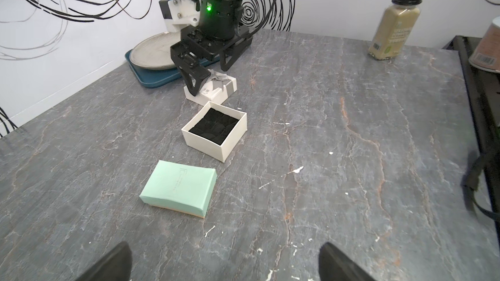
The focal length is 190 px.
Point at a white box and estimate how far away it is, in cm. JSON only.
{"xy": [205, 146], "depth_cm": 28.5}
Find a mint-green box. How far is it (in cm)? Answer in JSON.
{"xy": [179, 188], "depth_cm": 22.9}
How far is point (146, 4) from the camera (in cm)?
57.7
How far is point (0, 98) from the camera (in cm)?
39.4
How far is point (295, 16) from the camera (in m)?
0.571
